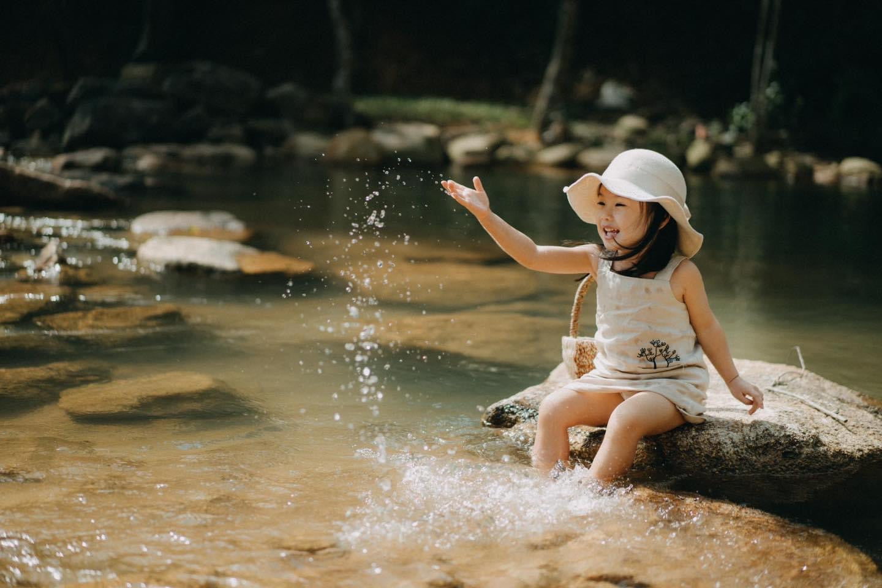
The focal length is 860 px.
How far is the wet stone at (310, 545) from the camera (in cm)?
250.8
